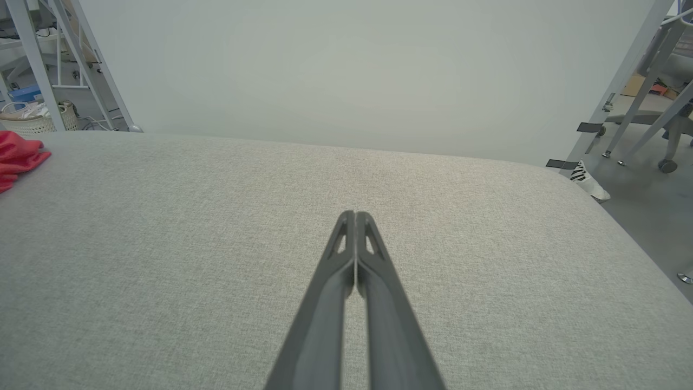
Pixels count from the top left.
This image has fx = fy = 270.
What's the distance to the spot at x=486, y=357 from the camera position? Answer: 199 mm
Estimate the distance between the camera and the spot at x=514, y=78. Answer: 507 mm
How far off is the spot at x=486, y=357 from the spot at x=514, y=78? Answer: 518 mm
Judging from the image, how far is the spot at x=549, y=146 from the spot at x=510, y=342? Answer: 540 mm
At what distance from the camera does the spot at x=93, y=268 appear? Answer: 243 mm
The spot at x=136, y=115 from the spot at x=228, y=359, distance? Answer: 860 mm
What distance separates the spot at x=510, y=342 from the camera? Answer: 208 mm
